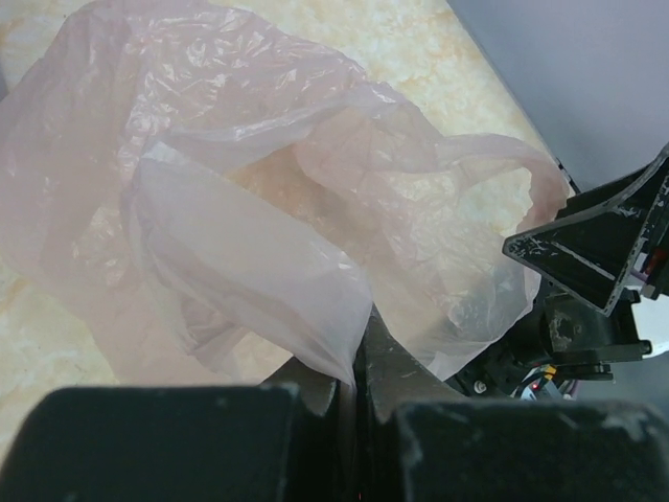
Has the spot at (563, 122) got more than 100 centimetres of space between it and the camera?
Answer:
nope
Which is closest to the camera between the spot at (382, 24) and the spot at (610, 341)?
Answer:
the spot at (610, 341)
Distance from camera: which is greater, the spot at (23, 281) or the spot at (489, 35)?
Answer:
the spot at (489, 35)
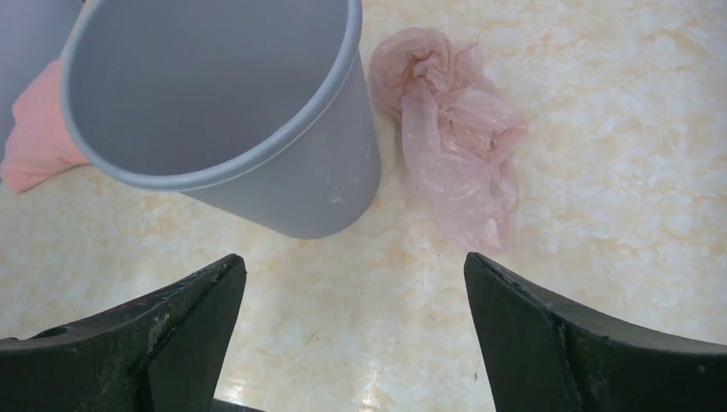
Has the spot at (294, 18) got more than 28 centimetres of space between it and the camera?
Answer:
yep
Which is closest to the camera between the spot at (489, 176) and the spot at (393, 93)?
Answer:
the spot at (489, 176)
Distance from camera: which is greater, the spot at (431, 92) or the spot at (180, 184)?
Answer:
the spot at (431, 92)
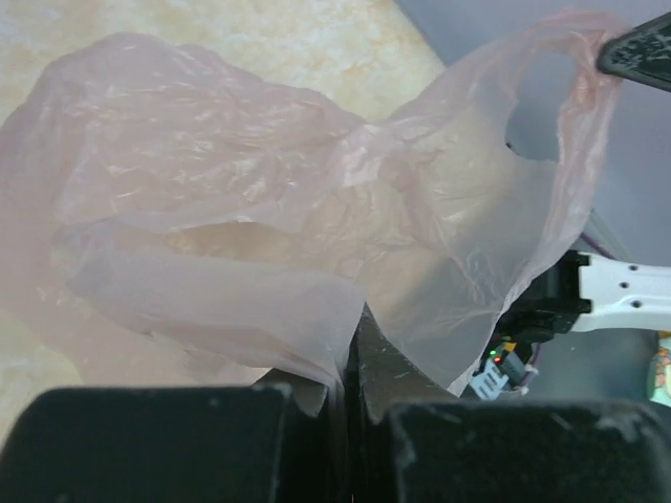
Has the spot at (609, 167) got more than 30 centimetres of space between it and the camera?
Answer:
yep
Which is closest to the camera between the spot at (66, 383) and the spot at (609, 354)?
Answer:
the spot at (66, 383)
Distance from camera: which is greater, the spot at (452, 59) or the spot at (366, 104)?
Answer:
the spot at (452, 59)
